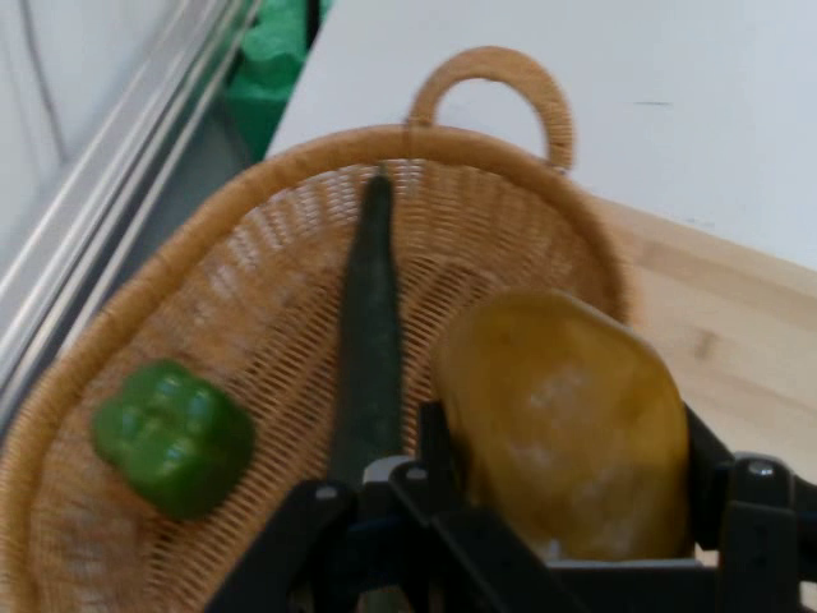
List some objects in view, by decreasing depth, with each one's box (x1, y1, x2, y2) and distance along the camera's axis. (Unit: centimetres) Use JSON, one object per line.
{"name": "green plastic object", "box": [223, 0, 308, 161], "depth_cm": 82.1}
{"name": "wicker basket", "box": [0, 47, 628, 613], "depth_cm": 48.8}
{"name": "green bell pepper", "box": [92, 360, 254, 520], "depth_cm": 37.5}
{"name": "green cucumber", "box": [328, 167, 402, 485], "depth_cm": 36.7}

